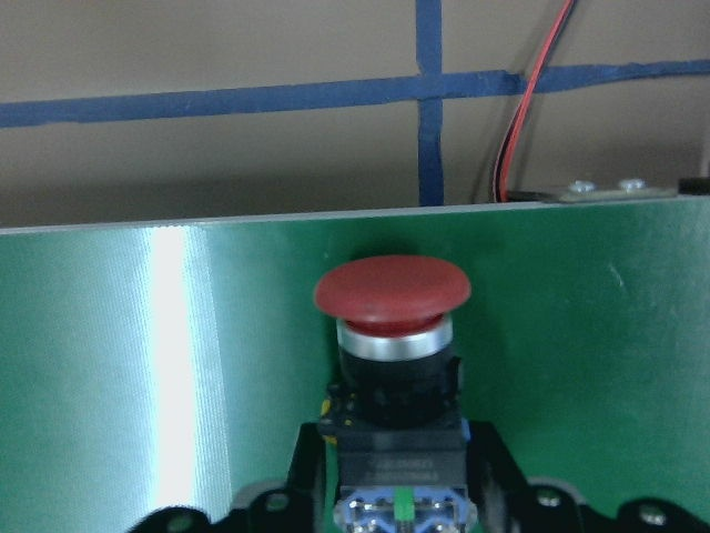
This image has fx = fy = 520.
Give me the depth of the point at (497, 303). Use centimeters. 15.1
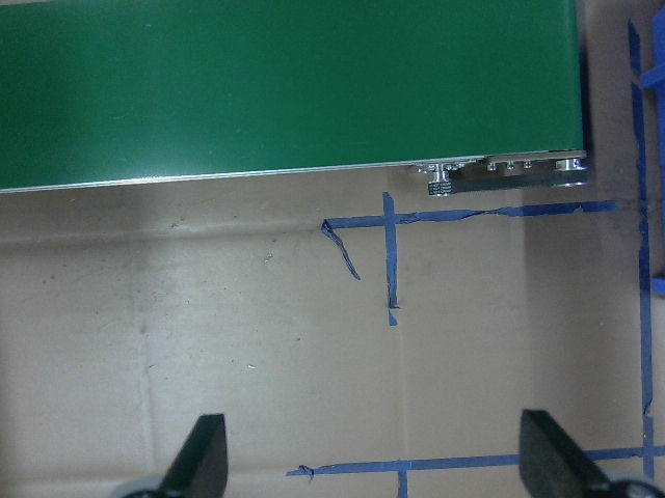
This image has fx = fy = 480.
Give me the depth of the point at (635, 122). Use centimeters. 44.9
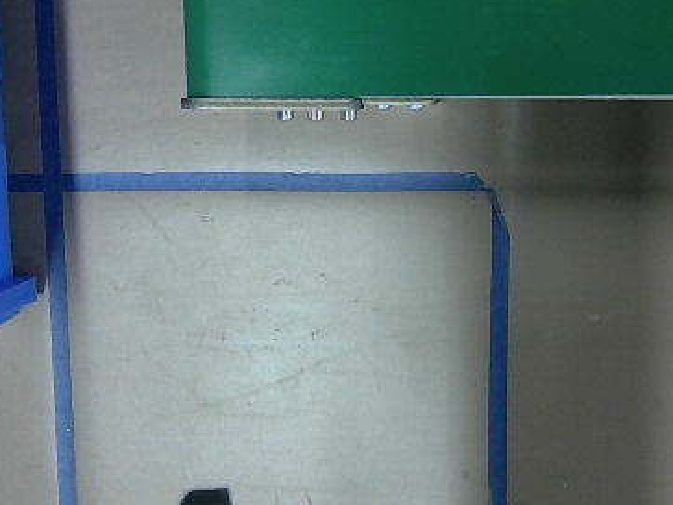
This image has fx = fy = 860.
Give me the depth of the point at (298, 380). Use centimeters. 48.3
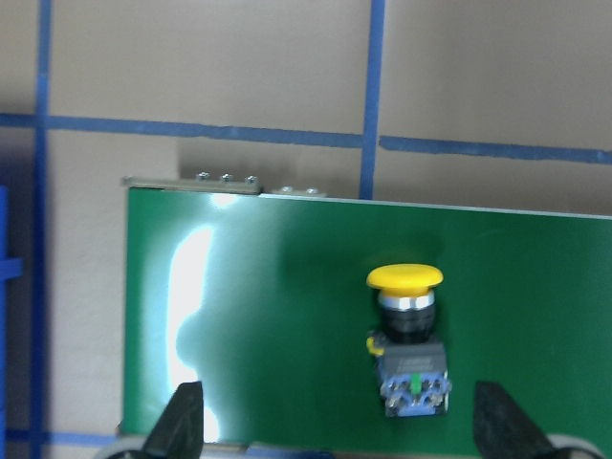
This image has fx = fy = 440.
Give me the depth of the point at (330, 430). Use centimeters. 26.4
